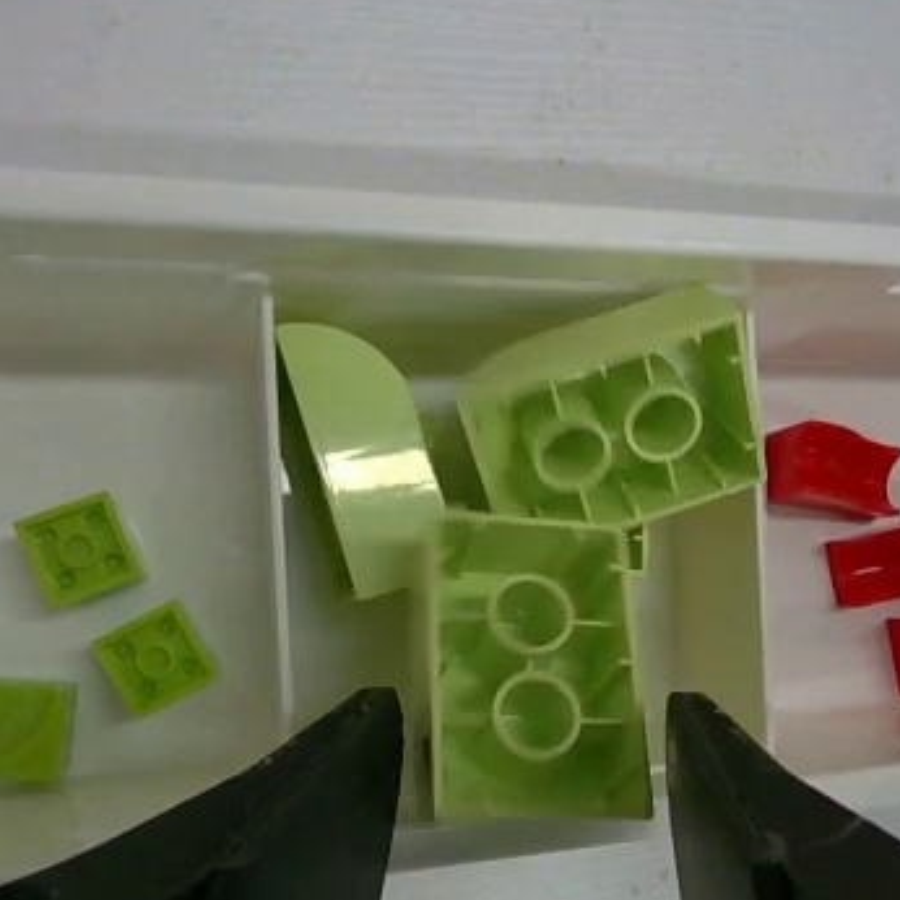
[request] Would shoving the small green brick @ (16,716) leftward bring it closer to the middle of the picture?
[reply] No
[request] Which side of the frame should the arm head for if it wants to touch the small lime-green lego @ (79,550): left or right?
[reply] Left
[request] If the camera pans left, will the small lime-green lego @ (79,550) drift toward the middle of the frame?
[reply] Yes
[request] After rotating the image 180 degrees, would the small green brick @ (16,716) be shown higher than the small lime-green lego @ (79,550)?
[reply] Yes
[request] Treated as a south-up map, would the small green brick @ (16,716) lie to the south of the small lime-green lego @ (79,550)?
[reply] No
